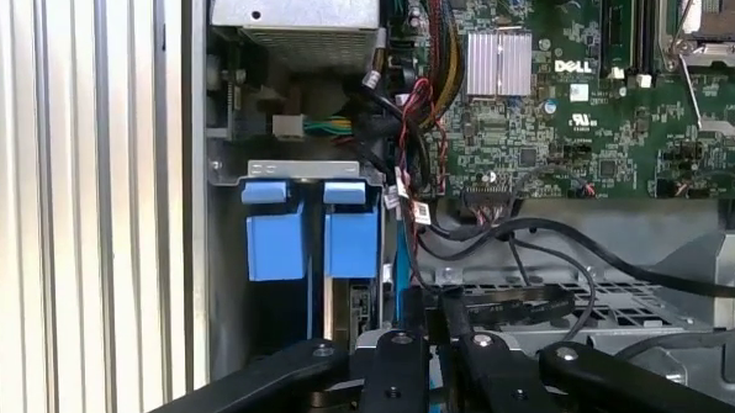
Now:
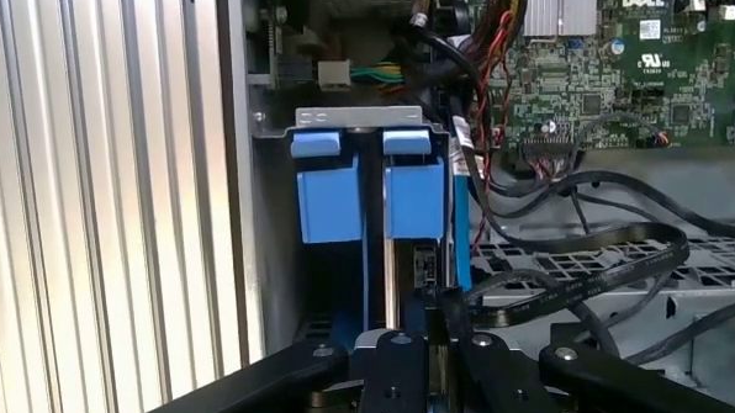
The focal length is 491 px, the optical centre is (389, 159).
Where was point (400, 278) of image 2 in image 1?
[337, 314]
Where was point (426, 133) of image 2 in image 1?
[362, 185]
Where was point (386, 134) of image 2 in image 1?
[327, 186]
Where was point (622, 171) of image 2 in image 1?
[555, 219]
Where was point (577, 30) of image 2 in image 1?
[515, 90]
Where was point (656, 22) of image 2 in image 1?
[585, 86]
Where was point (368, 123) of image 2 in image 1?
[311, 175]
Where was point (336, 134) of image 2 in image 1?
[283, 184]
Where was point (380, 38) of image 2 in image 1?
[336, 92]
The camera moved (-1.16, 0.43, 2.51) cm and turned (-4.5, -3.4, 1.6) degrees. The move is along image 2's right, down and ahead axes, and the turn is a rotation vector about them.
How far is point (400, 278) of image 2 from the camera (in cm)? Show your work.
In image 1: (337, 314)
Lens distortion: small
Without the rotation = (337, 314) rotated by (4.5, 3.4, -1.6) degrees = (371, 273)
Parallax in x = 371 - 400 = -29 px
Pixels from centre = 371 - 389 = -18 px
Depth = (focal length × move right - pixels from centre × move ahead) / parallax = (491 × (-1.16) - (-18) × 2.51) / (-29) = (-569.56 - (-45.18)) / (-29) = -524.38 / (-29) = 18.1 cm
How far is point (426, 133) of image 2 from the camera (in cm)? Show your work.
In image 1: (362, 185)
Lens distortion: small
Without the rotation = (362, 185) rotated by (4.5, 3.4, -1.6) degrees = (391, 147)
Parallax in x = 391 - 426 = -35 px
Pixels from centre = 391 - 389 = 2 px
Depth = (focal length × move right - pixels from centre × move ahead) / parallax = (491 × (-1.16) - 2 × 2.51) / (-35) = (-569.56 - 5.02) / (-35) = -574.58 / (-35) = 16.4 cm
